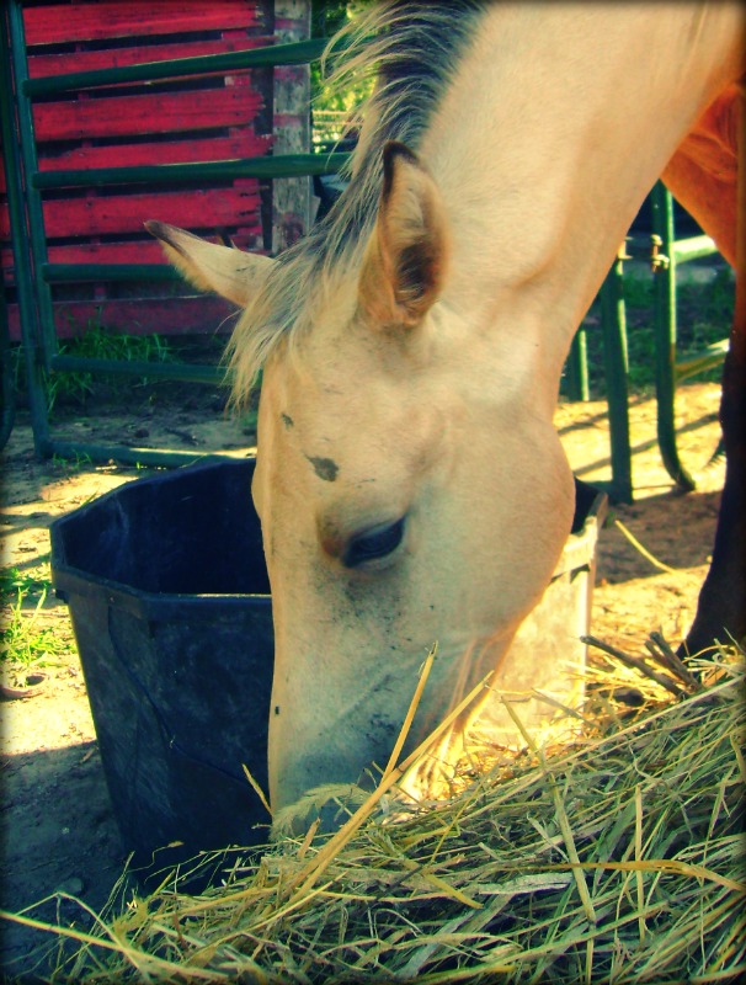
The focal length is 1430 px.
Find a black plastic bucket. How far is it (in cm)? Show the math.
Pixel: (214, 647)
Edge pixels: (86, 681), (593, 548)
Apparent size = sqrt((593 - 86)^2 + (681 - 548)^2) = 524 px
Actual size: about 54.0 cm
Distance = focal length * actual size / apparent size = 1430 * 54.0 / 524 = 147.4 cm
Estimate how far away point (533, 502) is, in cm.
137.5
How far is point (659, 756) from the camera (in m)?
1.32
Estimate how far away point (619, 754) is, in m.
1.34
